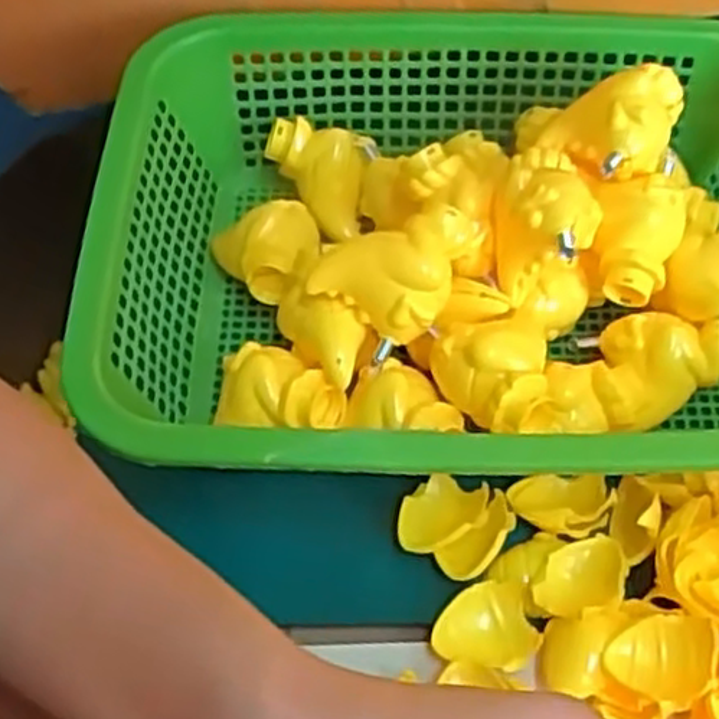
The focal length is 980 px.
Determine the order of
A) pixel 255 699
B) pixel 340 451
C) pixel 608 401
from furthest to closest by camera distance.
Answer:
pixel 608 401
pixel 340 451
pixel 255 699

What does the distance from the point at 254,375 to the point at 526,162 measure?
0.536 feet

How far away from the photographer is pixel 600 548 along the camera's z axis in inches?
17.05

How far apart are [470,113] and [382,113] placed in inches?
1.98

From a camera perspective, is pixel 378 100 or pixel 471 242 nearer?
pixel 471 242

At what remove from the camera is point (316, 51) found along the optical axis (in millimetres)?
527

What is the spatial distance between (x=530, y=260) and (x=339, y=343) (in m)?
0.098

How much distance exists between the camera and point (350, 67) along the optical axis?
21.12 inches

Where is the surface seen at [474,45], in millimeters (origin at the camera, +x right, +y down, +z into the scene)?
(63, -170, 527)

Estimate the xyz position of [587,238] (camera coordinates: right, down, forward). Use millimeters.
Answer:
(106, -56, 450)

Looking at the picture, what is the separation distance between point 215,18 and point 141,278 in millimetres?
152

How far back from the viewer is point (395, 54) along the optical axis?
1.744 feet

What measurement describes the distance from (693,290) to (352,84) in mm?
221

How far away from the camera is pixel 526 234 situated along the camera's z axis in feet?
1.464

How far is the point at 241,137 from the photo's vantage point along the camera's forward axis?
0.568m

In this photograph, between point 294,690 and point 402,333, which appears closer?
point 294,690

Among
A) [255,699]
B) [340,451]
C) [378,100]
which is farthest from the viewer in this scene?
[378,100]

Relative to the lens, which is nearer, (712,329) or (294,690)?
(294,690)

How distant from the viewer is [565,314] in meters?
0.487

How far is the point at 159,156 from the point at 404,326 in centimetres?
16.0

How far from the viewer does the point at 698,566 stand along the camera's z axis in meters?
0.424

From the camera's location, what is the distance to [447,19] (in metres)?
0.521

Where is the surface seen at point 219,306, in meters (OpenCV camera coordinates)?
(-0.076, -0.029, 0.543)
